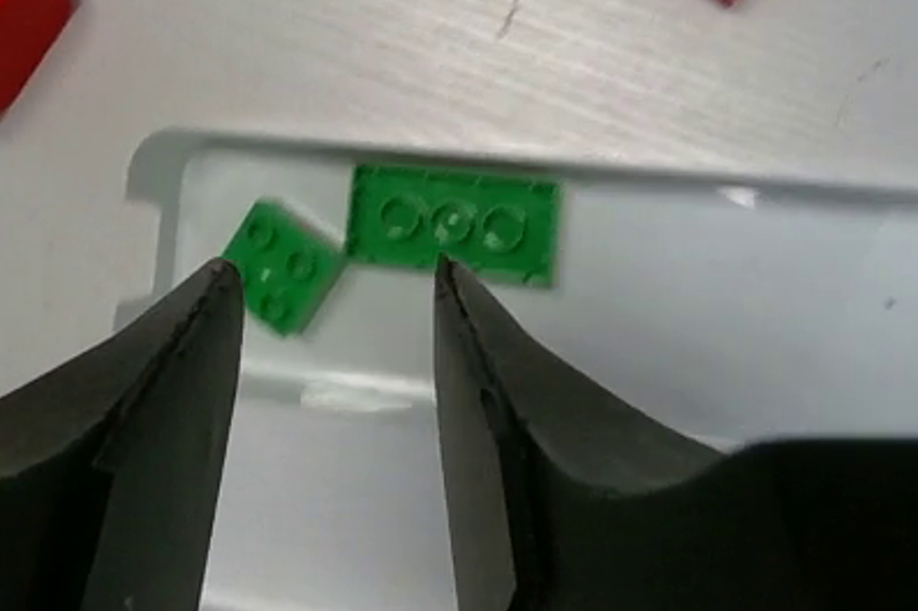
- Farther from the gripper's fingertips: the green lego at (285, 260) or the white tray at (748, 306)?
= white tray
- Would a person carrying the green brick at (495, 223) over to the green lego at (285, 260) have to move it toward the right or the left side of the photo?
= left
